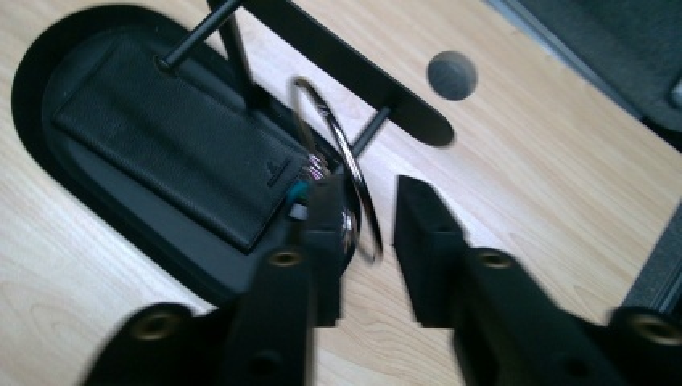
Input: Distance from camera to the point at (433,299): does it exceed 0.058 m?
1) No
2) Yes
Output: 2) Yes
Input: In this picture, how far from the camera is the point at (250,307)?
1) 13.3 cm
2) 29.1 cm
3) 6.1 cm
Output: 3) 6.1 cm
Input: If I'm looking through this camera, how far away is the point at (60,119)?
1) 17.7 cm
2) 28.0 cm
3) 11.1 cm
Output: 2) 28.0 cm
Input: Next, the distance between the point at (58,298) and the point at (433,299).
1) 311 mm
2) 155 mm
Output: 1) 311 mm
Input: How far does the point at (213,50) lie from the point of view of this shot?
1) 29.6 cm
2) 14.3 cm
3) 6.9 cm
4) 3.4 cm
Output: 1) 29.6 cm
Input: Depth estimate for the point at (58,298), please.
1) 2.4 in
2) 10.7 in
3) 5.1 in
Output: 2) 10.7 in
